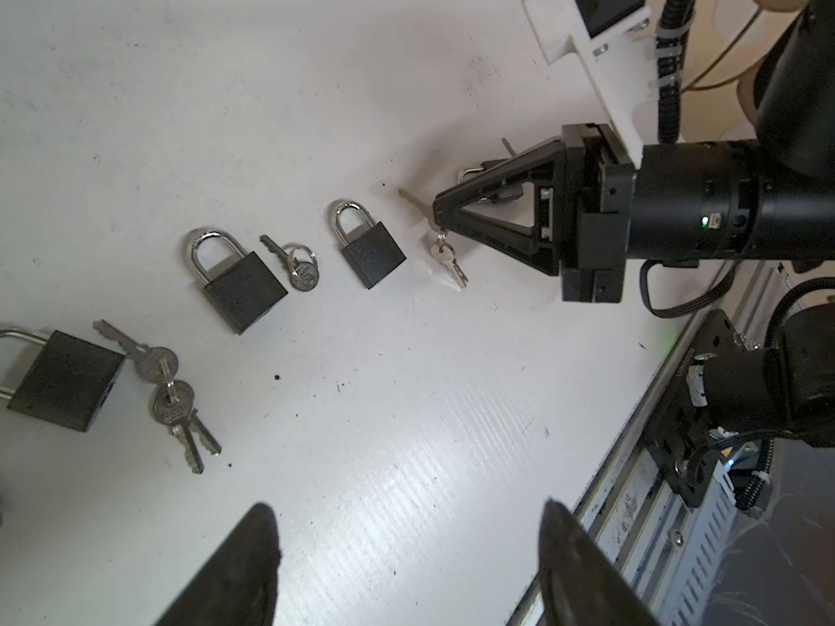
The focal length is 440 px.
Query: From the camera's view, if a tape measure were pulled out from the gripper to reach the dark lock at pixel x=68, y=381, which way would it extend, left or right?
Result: left
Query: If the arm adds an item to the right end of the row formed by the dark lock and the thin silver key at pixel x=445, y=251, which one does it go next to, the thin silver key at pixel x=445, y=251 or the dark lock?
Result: the thin silver key
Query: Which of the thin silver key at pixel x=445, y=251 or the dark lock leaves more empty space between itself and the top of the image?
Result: the dark lock
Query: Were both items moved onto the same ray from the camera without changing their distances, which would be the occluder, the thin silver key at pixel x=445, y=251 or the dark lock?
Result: the dark lock
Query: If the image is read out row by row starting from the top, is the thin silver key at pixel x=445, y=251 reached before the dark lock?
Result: yes
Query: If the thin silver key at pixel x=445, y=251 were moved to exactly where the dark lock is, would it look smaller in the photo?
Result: no
